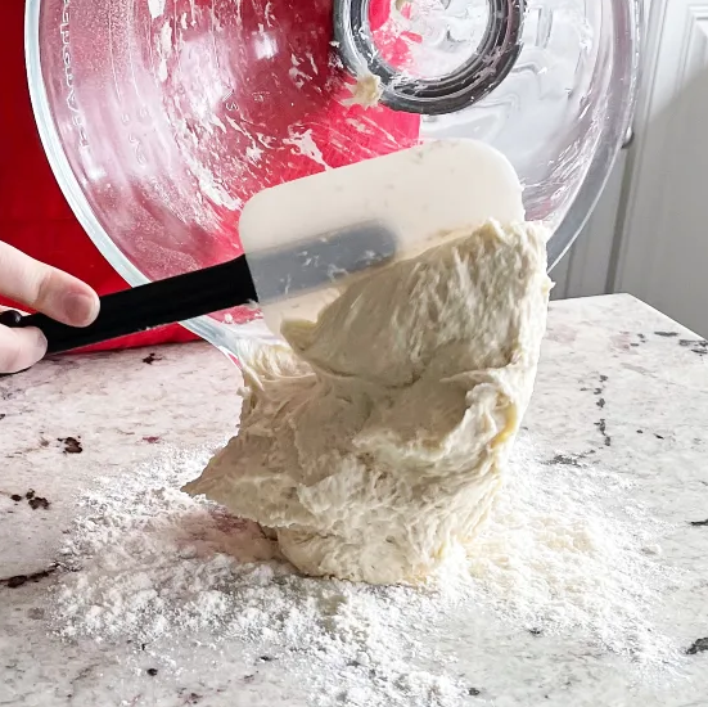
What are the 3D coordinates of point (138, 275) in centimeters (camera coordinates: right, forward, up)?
(-14, 69, 5)

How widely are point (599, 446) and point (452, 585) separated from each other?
215 mm

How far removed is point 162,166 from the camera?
73 centimetres

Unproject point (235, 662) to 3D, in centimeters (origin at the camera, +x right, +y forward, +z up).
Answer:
(-7, 60, -17)

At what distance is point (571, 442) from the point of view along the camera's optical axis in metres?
0.84

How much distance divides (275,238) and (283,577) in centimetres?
21

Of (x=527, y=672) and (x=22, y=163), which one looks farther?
(x=22, y=163)

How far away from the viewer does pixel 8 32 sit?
879 mm

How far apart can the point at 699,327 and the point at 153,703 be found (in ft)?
4.78

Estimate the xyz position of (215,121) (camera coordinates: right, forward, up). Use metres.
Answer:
(-0.10, 0.75, 0.16)

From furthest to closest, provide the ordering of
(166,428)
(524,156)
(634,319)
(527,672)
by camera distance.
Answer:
1. (634,319)
2. (166,428)
3. (524,156)
4. (527,672)

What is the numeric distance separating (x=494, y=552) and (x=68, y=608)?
0.27 meters

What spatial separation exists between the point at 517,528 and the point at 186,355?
36 cm

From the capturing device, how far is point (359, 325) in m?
0.64

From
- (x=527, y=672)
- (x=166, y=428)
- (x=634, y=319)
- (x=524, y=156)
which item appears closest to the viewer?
(x=527, y=672)

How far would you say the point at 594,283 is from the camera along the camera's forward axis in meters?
1.78

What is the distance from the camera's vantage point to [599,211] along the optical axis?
66.9 inches

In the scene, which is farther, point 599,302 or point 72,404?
point 599,302

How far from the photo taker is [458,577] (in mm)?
687

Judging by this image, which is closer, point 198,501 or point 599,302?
point 198,501

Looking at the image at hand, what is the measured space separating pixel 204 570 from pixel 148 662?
3.4 inches

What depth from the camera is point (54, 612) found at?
2.09 feet

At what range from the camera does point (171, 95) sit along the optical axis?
0.74 m
